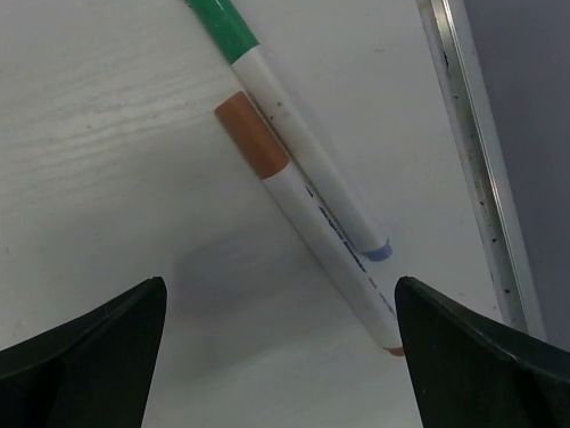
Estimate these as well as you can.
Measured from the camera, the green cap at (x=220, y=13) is 0.15 m away.
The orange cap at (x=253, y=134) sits 0.16 m from the camera.
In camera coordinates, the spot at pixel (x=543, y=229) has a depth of 0.20 m.
